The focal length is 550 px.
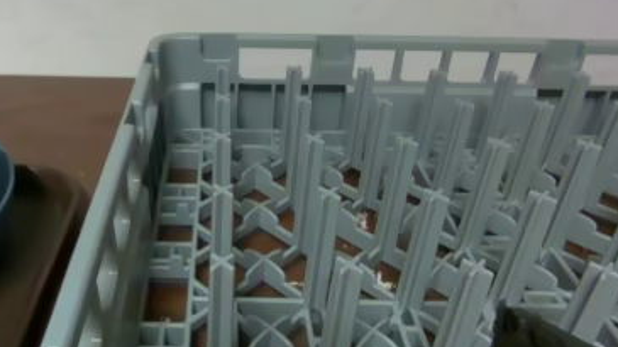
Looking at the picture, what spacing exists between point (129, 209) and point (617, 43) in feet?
1.265

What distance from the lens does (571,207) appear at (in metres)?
0.370

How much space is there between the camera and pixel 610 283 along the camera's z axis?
26.6 cm

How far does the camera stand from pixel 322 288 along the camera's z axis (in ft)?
1.017

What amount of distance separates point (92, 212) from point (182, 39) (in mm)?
227

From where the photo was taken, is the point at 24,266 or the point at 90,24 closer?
the point at 24,266

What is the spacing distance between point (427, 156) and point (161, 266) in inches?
9.13

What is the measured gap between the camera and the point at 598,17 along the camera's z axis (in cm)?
60.8

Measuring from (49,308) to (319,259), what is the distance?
158 millimetres

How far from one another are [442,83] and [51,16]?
0.395 metres

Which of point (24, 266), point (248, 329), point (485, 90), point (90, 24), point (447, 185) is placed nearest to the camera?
point (248, 329)

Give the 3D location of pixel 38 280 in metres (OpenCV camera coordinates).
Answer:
(-0.163, 0.065, 0.312)

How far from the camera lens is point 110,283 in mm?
237

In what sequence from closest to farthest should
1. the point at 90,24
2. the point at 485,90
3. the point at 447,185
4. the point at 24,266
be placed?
the point at 24,266 → the point at 447,185 → the point at 485,90 → the point at 90,24

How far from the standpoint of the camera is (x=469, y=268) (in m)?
0.248

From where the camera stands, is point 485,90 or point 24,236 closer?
point 24,236

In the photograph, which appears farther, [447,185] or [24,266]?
[447,185]

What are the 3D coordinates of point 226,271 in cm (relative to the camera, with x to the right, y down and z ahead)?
(-4.5, 5.2, 29.1)

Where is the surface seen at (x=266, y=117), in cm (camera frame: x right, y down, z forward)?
(-3.6, -4.6, 45.2)

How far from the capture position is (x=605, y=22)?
61.2 centimetres

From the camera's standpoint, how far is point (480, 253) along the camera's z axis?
37.4cm

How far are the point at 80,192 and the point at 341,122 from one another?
0.710 ft

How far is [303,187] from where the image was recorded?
35.9 centimetres
